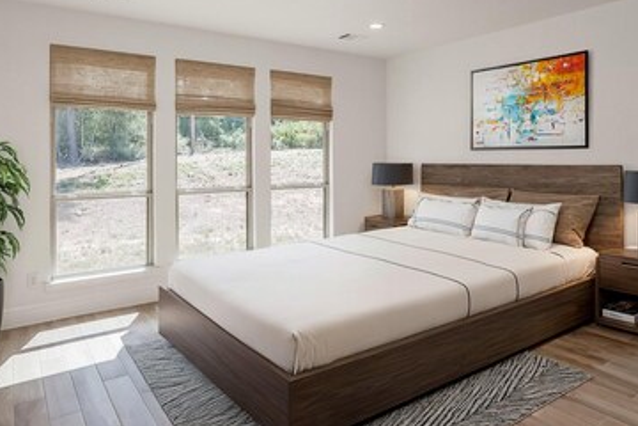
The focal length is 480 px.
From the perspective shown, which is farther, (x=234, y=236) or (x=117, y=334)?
(x=234, y=236)

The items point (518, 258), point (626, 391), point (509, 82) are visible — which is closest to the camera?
point (626, 391)

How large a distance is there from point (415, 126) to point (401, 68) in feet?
2.57

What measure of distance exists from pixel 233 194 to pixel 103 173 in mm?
1235

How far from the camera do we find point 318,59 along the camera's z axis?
5.31m

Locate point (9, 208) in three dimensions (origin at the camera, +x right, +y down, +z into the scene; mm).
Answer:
(-2243, -61, 3626)

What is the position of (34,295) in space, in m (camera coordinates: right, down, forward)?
(-2.28, 0.63, 4.08)

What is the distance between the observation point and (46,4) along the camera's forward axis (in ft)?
12.5

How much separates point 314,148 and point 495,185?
208 centimetres

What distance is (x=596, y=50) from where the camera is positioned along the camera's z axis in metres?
3.79

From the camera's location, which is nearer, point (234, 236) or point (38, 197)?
point (38, 197)

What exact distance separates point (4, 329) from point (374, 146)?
13.4ft

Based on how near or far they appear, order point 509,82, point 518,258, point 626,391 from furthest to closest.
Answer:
point 509,82 → point 518,258 → point 626,391

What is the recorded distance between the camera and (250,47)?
15.9 ft

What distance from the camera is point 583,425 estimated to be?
2.45m

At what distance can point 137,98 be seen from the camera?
4.30 meters

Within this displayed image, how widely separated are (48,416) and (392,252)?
2.39m

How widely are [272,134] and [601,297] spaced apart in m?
3.42

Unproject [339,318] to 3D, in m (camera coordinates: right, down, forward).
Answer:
(0.11, 0.50, 2.44)

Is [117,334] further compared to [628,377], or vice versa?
[117,334]

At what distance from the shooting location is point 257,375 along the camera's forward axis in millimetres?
2440

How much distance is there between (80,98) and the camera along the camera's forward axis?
4.05 meters

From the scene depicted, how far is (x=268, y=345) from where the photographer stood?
7.91 feet
